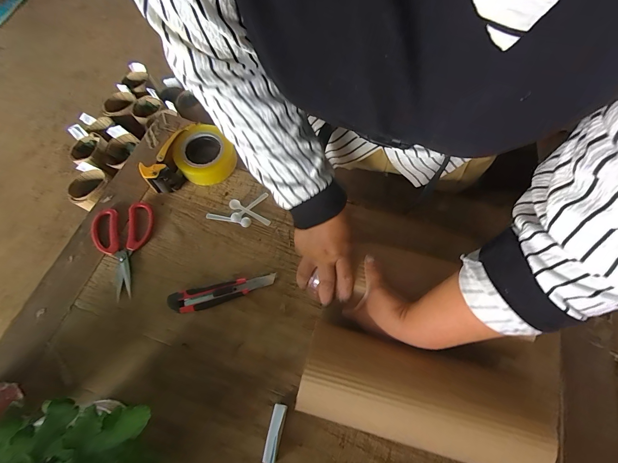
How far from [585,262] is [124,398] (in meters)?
0.603

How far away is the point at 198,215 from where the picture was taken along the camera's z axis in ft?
1.961

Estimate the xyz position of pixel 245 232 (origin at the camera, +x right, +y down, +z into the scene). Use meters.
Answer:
(-0.126, 0.002, 0.586)

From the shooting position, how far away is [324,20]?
0.176 metres

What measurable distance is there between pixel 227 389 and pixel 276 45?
0.480m

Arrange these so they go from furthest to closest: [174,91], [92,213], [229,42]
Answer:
[174,91], [92,213], [229,42]

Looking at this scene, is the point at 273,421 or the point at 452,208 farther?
the point at 452,208

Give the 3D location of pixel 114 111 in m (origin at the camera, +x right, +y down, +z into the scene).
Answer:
(-0.762, -0.469, 1.153)

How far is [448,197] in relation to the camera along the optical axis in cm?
60.7

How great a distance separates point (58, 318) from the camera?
1.663 ft

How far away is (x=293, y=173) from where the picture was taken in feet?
1.188

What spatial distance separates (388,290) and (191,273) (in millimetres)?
357

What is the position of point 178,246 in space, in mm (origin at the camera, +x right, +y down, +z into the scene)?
(-255, 30, 575)

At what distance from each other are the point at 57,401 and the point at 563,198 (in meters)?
0.522

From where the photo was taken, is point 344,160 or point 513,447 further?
point 344,160

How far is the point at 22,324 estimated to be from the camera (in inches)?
19.33

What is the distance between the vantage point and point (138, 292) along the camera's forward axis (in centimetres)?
53.5

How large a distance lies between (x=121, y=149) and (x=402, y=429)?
117.8 centimetres

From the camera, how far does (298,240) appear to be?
42.7 centimetres

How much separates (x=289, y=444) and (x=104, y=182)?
0.996 metres

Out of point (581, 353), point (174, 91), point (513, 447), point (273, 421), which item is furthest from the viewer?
point (174, 91)

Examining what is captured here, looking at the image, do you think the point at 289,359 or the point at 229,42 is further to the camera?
the point at 289,359

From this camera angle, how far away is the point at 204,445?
0.436 meters
